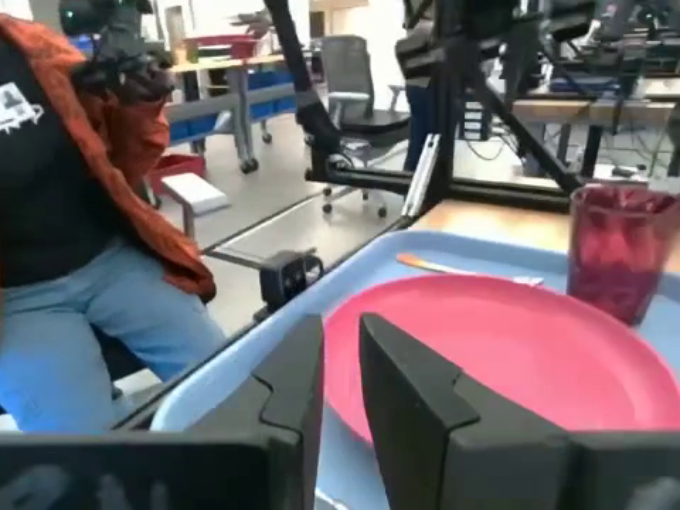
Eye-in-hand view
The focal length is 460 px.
Tell me how much more distant pixel (x=374, y=217) is than the white badge at (x=2, y=111). I'd say 2495 mm.
depth check: pixel (x=652, y=291) vs pixel (x=216, y=361), which is farther Pixel (x=652, y=291), it's more distant.
How far away does pixel (x=289, y=149) sit from the point where this was shot? Pixel (x=289, y=149) sits about 5056 mm away.
Which one is farther, camera-wise: pixel (x=184, y=275) or pixel (x=556, y=342)? Pixel (x=184, y=275) is farther.
What's the distance between the white badge at (x=2, y=111) and pixel (x=14, y=469)? 859 mm or so.
need distance pixel (x=216, y=361) to pixel (x=652, y=291) About 391 mm.
how far away is pixel (x=14, y=469) from the camera in this shot The depth is 32 mm.
